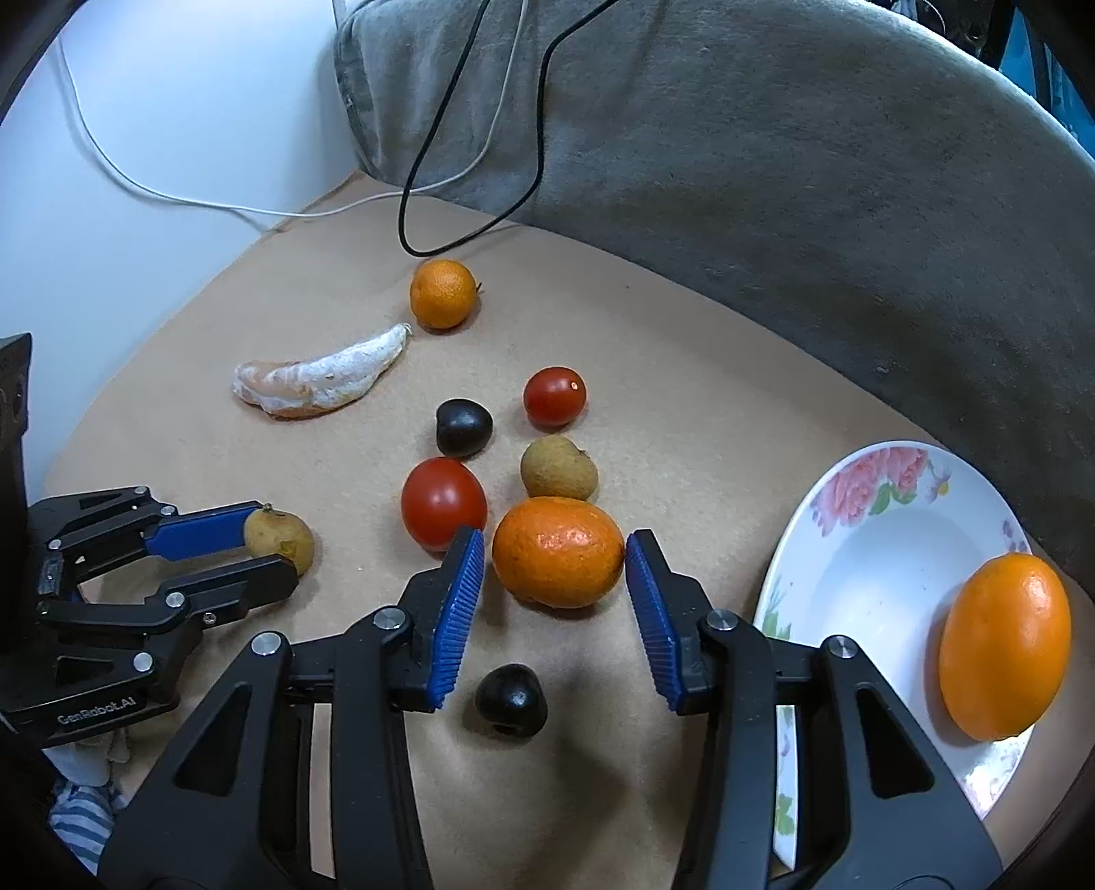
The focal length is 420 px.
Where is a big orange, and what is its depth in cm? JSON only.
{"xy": [556, 551], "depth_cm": 11.4}
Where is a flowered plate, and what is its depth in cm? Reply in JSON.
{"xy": [872, 561], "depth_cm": 12.3}
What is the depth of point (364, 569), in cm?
14.2
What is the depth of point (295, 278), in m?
0.254
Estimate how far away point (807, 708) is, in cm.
5.9
